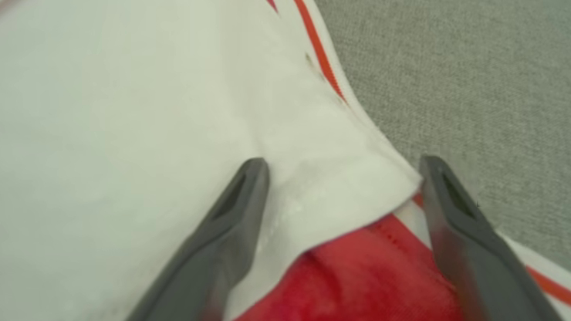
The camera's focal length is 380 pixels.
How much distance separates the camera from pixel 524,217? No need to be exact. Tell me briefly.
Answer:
4 in, roughly.
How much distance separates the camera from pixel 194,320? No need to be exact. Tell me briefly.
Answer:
3 in, roughly.
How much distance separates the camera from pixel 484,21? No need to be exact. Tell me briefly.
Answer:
6 in, roughly.
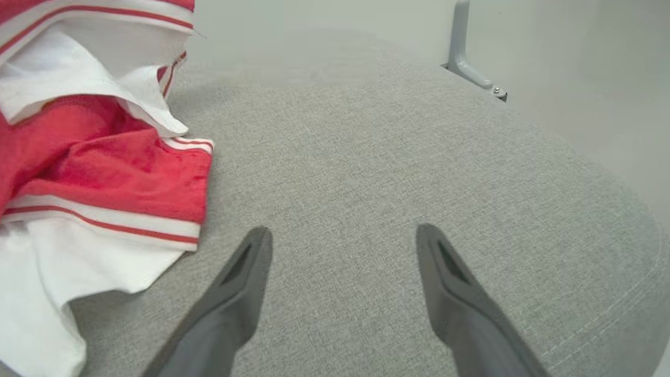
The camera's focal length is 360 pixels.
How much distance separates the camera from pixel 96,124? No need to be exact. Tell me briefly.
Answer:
9 in, roughly.
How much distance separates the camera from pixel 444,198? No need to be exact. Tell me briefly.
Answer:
9 in, roughly.
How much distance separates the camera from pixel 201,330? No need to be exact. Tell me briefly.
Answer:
3 in, roughly.
